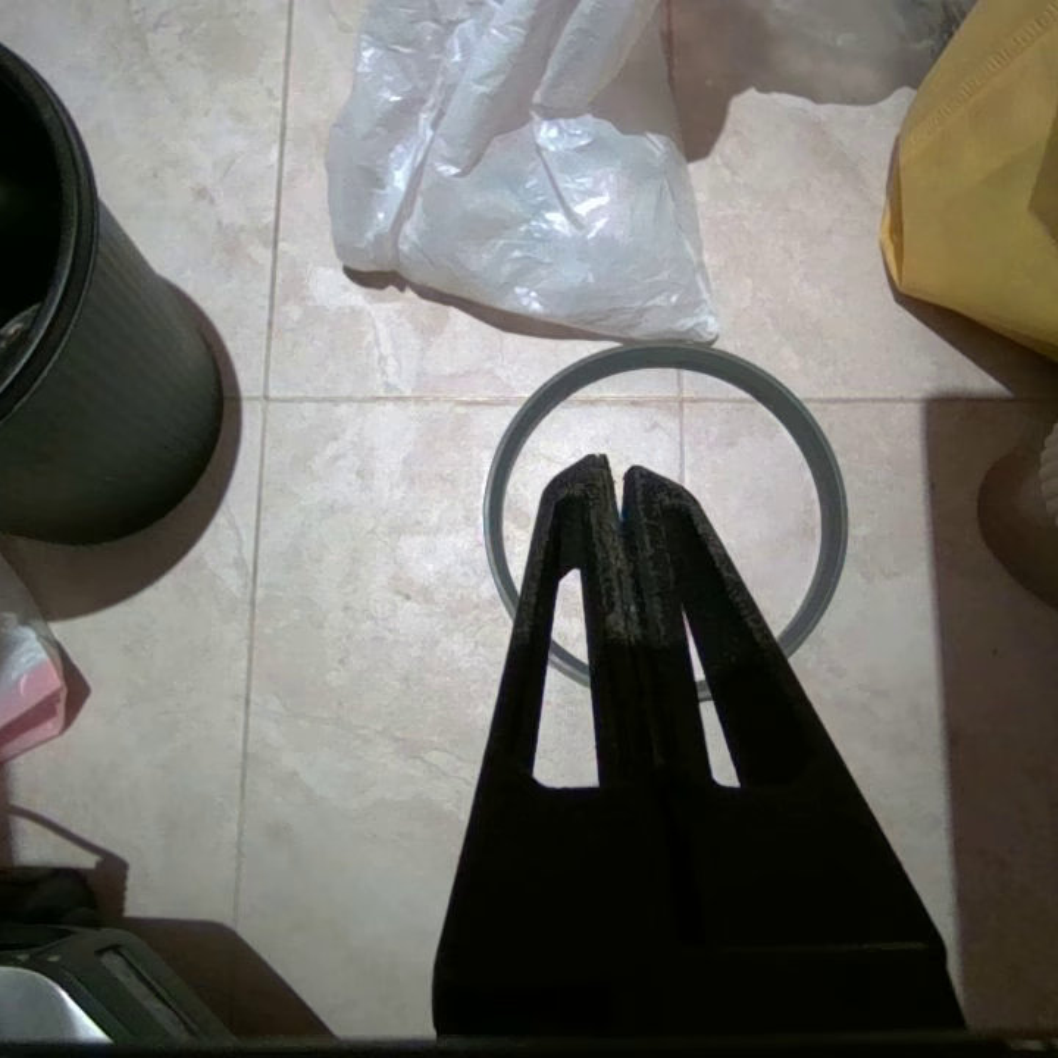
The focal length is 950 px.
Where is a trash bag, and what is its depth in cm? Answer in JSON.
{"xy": [504, 159], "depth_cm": 60.4}
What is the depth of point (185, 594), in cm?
66.9
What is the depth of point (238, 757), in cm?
65.1
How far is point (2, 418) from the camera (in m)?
0.430
